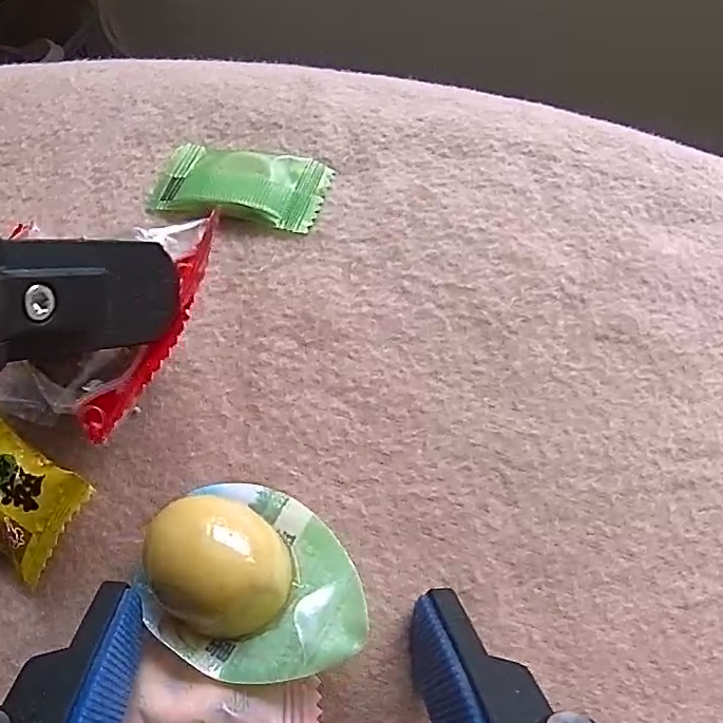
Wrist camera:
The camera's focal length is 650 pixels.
### How wide should I open the fingers to get around the vacuum-packed yellow egg?
[A] 3.0cm
[B] 1.7cm
A

